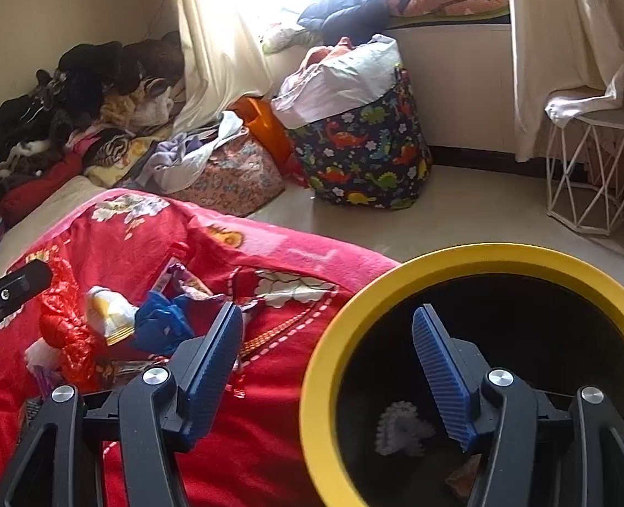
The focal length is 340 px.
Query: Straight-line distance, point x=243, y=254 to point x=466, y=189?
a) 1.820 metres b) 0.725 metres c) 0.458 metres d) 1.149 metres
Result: d
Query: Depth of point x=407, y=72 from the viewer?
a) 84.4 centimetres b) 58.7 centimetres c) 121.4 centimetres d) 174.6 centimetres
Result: c
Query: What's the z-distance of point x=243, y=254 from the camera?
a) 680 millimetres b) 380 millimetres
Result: b
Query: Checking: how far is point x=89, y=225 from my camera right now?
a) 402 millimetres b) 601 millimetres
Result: b
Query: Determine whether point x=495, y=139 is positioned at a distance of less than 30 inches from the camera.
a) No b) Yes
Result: a
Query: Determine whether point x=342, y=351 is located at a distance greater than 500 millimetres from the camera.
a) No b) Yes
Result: a
